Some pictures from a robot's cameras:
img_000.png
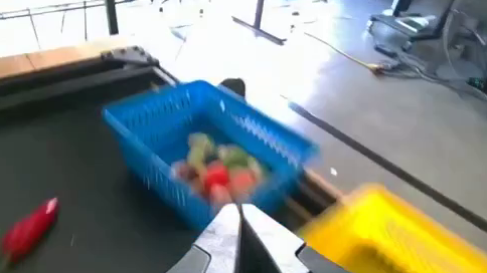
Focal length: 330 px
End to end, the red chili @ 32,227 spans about 5cm.
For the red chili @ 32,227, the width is 2cm.
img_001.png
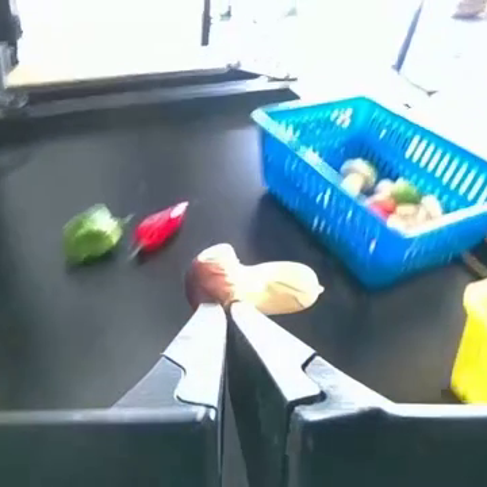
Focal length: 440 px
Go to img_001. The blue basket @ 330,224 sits 29cm from the camera.
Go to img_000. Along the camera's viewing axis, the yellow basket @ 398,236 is 21cm out.
